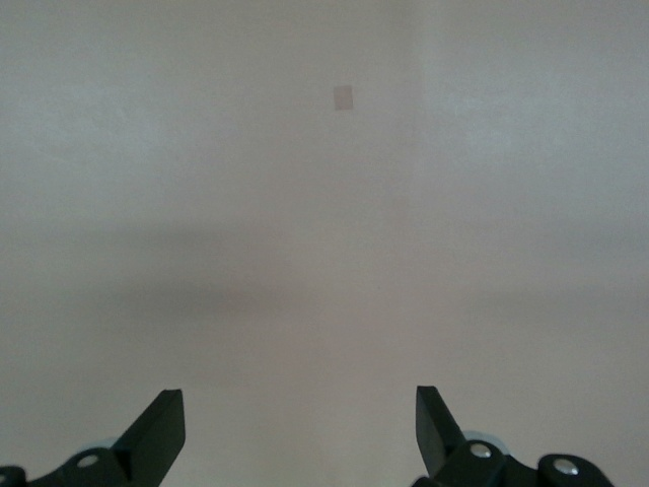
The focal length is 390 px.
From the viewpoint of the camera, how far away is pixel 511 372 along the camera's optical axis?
580 mm

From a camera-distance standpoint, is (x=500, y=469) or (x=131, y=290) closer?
(x=500, y=469)

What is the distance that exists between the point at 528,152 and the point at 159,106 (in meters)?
0.487

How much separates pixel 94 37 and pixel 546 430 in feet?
2.764

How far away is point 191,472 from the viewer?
2.071 feet

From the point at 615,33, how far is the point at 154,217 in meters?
0.636

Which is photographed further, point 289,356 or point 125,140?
point 289,356

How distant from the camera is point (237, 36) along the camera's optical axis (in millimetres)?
490

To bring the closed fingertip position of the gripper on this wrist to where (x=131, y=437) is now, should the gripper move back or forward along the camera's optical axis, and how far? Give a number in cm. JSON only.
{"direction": "back", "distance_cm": 4.8}

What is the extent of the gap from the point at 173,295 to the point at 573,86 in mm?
604

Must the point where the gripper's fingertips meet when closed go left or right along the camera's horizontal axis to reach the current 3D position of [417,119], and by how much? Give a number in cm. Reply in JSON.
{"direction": "right", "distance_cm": 12.6}

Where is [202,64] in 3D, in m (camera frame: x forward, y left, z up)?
(0.498, 0.160, 0.234)

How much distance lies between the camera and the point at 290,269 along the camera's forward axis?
555 millimetres

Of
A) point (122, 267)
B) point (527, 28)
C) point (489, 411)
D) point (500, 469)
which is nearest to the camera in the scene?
point (500, 469)

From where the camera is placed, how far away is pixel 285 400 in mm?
599

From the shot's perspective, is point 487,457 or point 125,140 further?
point 125,140

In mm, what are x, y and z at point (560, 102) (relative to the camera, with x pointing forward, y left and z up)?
(498, -298, 185)

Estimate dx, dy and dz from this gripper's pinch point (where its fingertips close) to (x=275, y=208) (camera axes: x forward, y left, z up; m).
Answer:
(0.372, 0.061, 0.116)

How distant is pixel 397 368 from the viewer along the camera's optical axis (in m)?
0.583

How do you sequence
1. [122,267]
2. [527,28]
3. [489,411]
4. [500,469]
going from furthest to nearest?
[489,411]
[122,267]
[527,28]
[500,469]

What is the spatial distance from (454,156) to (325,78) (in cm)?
19.6

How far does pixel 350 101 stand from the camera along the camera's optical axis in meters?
0.504

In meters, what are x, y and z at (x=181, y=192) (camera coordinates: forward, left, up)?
(0.534, 0.200, 0.076)

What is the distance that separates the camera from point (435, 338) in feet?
1.874

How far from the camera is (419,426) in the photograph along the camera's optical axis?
5.61 inches

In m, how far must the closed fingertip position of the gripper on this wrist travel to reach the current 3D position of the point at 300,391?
0.459

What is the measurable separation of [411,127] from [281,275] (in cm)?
26.6
